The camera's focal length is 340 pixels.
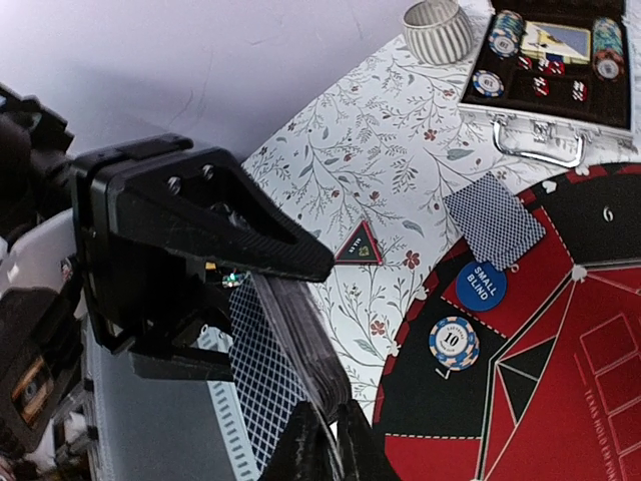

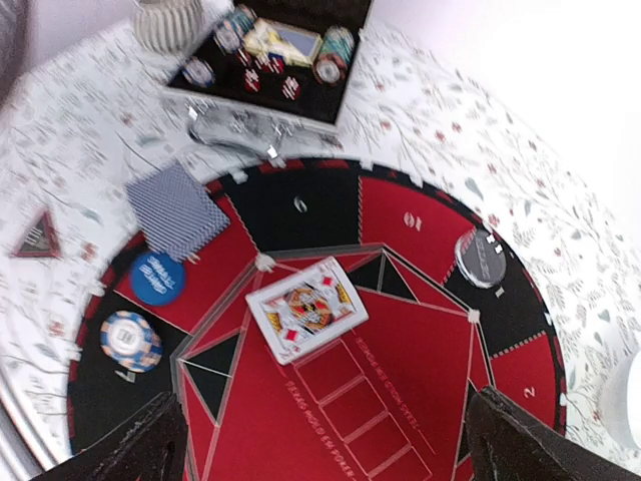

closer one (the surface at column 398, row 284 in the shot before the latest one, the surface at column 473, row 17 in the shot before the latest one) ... the surface at column 398, row 284 in the shot before the latest one
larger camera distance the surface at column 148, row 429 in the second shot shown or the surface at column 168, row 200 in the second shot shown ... the surface at column 168, row 200 in the second shot shown
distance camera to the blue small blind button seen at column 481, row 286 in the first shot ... 0.286 m
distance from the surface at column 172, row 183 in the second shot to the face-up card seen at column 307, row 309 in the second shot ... 0.174 m
